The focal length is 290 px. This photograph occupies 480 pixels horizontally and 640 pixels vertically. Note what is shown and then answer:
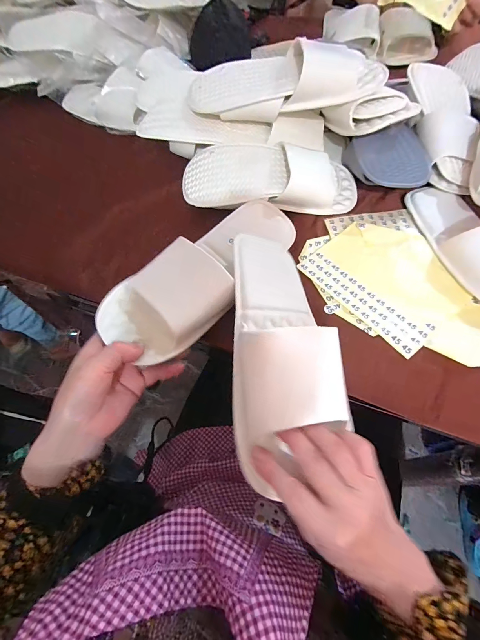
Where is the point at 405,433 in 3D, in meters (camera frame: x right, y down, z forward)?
(0.547, 0.375, 0.968)

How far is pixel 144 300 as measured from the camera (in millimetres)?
314

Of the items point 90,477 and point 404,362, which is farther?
point 404,362

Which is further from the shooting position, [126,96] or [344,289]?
[126,96]

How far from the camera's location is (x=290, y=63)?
41.9 cm

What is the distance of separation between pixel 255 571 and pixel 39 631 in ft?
0.486

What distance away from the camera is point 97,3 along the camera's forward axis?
0.605m

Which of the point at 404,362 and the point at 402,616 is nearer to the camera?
the point at 402,616

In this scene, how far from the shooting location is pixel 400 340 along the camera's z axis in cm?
31.6

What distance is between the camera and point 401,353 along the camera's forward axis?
1.021ft

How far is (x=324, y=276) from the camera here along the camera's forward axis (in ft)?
1.213

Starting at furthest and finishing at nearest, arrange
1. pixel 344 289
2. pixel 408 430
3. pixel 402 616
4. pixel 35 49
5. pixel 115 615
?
pixel 408 430
pixel 35 49
pixel 344 289
pixel 402 616
pixel 115 615

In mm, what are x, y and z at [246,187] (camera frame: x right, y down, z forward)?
(8, -183, 405)

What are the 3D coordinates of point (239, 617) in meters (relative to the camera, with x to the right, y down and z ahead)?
(0.000, 0.203, 0.200)

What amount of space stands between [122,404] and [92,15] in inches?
31.07

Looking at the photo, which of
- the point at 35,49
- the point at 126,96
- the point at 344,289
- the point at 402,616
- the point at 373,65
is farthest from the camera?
the point at 35,49

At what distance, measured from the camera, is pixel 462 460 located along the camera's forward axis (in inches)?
22.73

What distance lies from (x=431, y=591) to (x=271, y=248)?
34.9 cm

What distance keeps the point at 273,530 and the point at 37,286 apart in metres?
0.851

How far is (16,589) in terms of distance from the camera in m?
0.259

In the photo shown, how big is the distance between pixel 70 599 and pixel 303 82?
58.0cm

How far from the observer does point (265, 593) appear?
0.212m

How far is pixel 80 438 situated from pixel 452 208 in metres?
0.521
